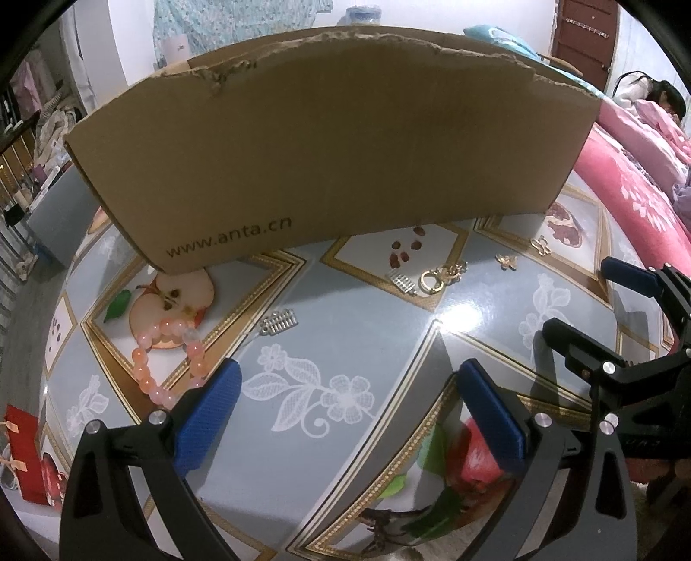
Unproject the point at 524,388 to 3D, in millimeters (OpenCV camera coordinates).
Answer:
(88, 48, 103)

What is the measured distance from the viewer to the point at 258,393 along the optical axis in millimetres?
109

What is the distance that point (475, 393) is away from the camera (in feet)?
0.293

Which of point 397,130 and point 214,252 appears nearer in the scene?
point 397,130

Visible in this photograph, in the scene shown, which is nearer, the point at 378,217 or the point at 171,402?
the point at 171,402

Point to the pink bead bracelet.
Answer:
(166, 363)

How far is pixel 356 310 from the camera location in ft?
0.427

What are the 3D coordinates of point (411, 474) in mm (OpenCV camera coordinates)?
(27, 76, 89)

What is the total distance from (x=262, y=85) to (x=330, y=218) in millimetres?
80

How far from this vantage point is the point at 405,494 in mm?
85

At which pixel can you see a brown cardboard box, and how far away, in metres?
(337, 143), 0.099 metres

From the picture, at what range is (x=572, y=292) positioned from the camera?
0.423ft

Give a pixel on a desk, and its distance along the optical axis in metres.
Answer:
(367, 345), 0.120 metres

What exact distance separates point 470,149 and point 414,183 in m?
0.036

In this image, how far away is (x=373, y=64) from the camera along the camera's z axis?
0.229 feet

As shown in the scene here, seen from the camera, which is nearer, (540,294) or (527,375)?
(527,375)

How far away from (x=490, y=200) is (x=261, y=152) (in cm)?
14.0

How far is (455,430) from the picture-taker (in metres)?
0.097

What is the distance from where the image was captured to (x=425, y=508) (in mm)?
81

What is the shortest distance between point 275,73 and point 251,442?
0.146m
